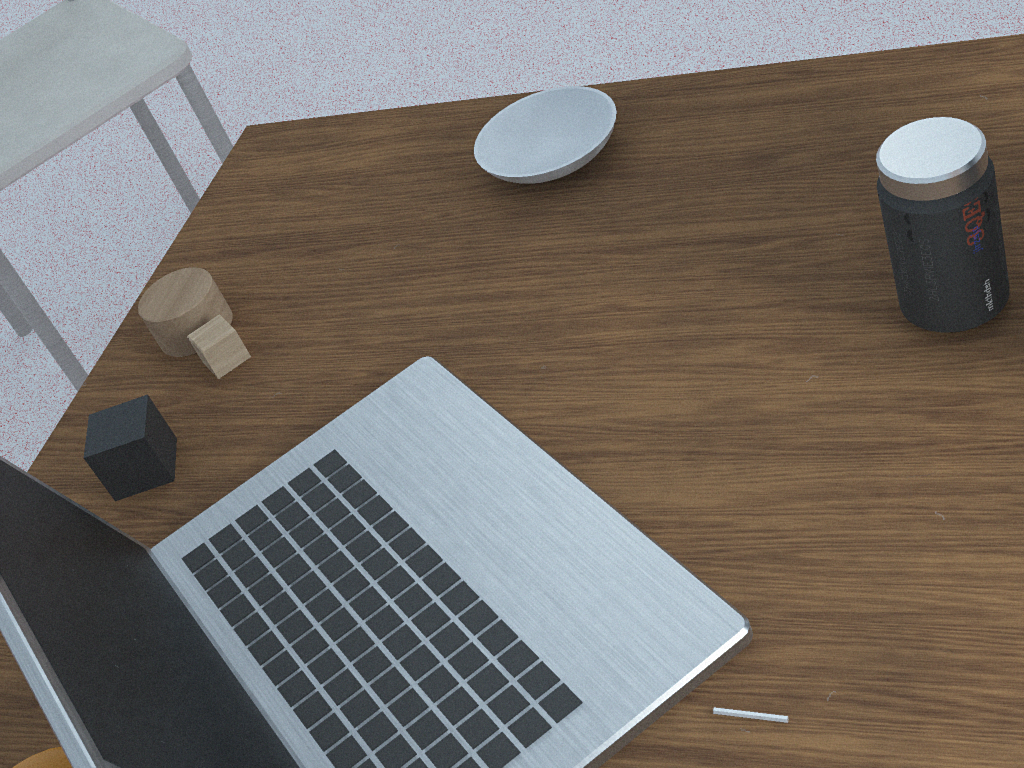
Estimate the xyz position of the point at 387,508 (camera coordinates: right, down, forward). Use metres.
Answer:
(-0.071, 0.071, 0.858)

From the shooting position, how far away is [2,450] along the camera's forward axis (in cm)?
242.9

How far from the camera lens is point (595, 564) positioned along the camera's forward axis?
2.557ft

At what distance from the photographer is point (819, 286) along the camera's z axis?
2.942ft

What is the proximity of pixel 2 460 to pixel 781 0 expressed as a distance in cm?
212.6

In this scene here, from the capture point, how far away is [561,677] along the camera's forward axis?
0.73 metres

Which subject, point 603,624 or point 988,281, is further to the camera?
point 988,281

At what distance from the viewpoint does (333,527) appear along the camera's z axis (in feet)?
2.83

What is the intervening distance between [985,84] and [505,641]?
20.01 inches

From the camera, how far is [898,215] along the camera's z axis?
30.94 inches

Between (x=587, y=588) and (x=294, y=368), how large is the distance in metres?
0.32

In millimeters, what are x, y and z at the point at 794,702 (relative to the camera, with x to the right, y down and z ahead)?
(131, 148, 697)

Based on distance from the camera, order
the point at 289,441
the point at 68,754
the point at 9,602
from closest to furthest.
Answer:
the point at 68,754, the point at 9,602, the point at 289,441

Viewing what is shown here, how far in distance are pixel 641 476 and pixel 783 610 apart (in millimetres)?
128

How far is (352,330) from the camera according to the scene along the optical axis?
3.322ft

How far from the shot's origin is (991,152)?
0.94 m

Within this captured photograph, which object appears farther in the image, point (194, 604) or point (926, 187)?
point (194, 604)
